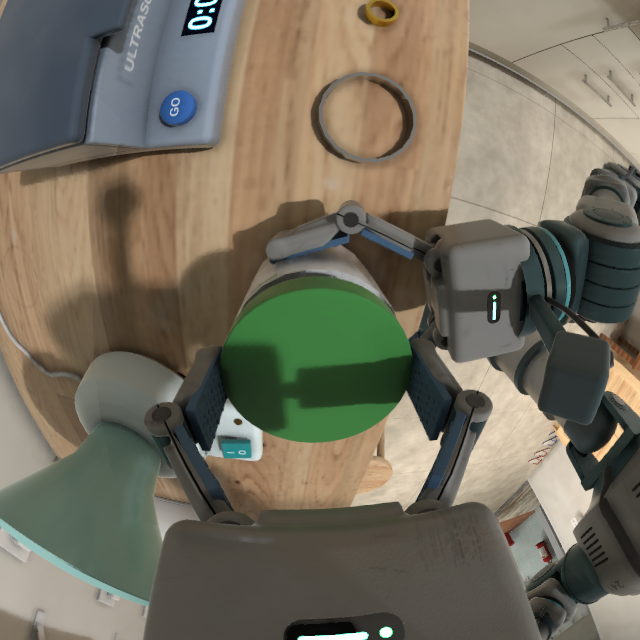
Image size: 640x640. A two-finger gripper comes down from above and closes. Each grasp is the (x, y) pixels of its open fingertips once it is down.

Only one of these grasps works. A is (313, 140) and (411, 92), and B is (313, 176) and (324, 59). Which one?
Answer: A

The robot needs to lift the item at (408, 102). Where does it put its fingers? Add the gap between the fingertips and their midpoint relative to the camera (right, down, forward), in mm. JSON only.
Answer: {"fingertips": [[317, 78], [412, 162]], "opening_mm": 86, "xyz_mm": [31, -132, 156]}

